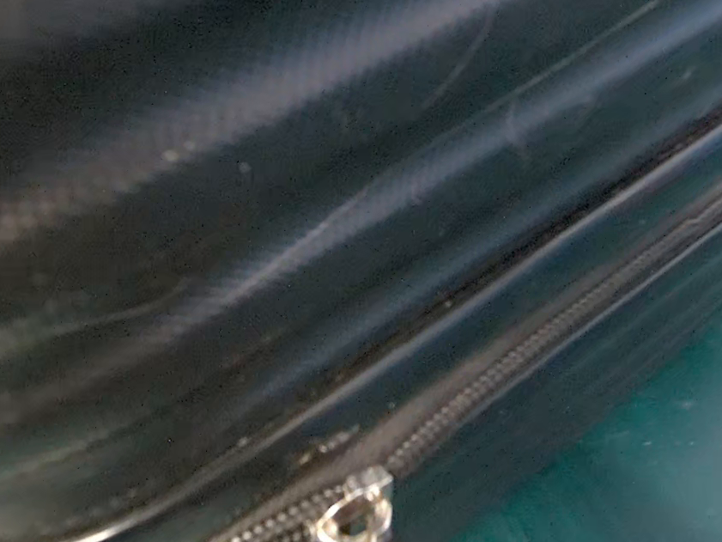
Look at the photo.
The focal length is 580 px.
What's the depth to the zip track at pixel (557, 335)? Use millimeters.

114 millimeters.

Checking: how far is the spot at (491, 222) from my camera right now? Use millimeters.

83 millimeters.

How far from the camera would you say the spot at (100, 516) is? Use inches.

3.3 inches.

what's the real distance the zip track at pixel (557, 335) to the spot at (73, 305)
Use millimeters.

88 millimeters.

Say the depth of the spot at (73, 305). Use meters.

0.061 meters.

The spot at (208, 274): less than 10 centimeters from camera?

Yes.

